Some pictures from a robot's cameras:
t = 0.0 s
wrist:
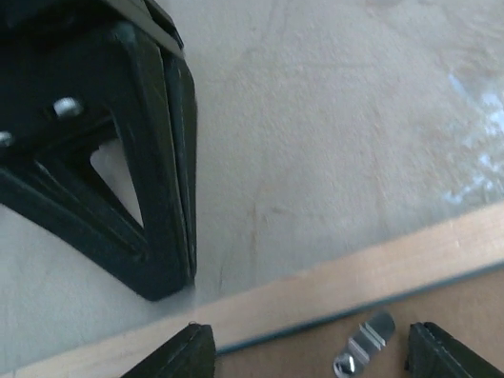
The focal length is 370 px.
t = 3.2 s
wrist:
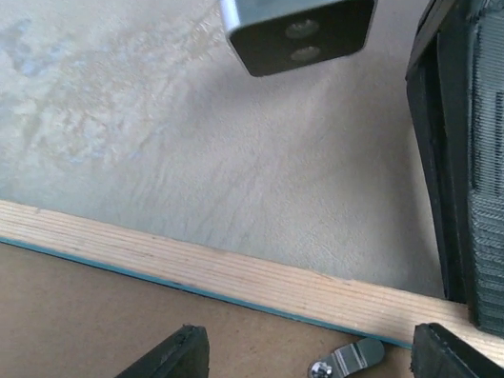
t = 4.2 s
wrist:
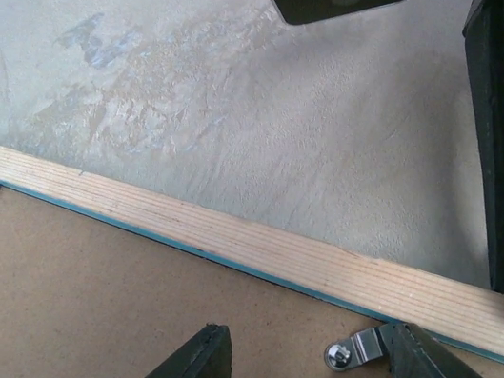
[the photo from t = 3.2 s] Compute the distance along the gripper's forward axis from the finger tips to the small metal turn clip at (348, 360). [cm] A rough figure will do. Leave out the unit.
1

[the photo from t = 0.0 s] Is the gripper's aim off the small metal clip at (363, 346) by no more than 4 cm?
yes

